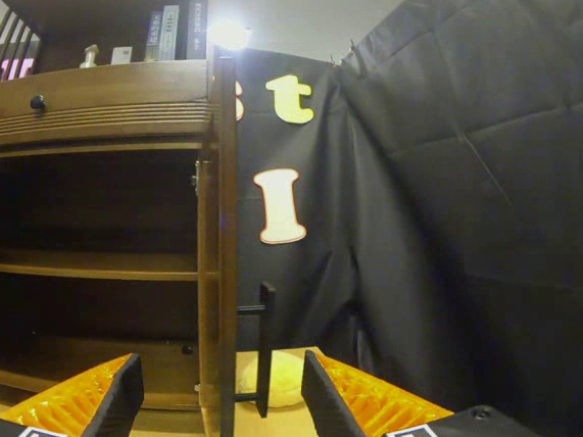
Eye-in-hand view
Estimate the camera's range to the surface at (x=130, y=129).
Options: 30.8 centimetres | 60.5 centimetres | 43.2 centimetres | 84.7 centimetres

43.2 centimetres

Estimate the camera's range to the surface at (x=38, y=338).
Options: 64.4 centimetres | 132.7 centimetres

64.4 centimetres

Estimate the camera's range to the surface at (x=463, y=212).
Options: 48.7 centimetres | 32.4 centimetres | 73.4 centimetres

73.4 centimetres

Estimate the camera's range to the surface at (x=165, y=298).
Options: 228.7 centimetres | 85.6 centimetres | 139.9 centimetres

85.6 centimetres

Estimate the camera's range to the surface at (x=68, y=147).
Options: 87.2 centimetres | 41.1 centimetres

41.1 centimetres

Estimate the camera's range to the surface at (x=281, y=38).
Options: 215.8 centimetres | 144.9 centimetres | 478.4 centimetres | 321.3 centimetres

144.9 centimetres

